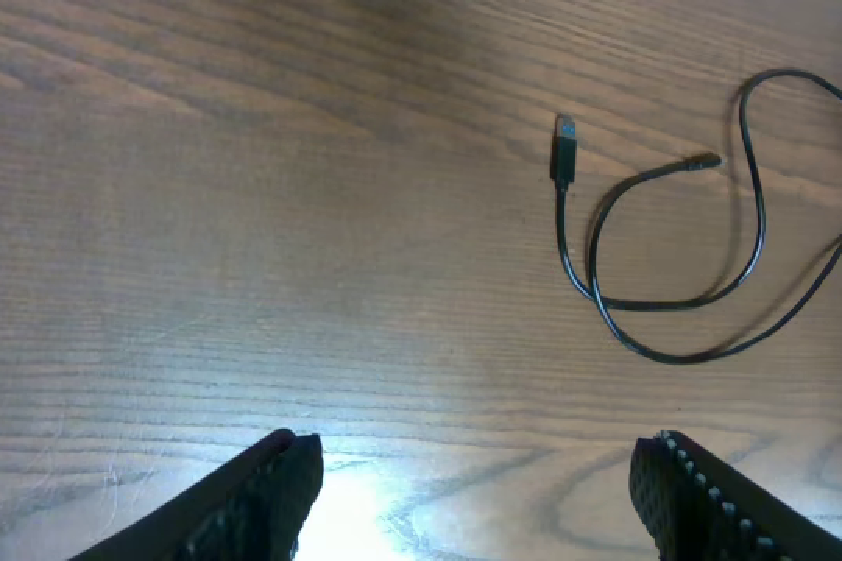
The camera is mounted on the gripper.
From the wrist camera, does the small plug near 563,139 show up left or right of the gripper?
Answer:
right
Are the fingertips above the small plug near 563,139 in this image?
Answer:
no
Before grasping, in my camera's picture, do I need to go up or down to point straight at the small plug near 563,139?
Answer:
up
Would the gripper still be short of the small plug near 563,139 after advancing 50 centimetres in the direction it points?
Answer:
no
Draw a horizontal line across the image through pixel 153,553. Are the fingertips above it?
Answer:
yes
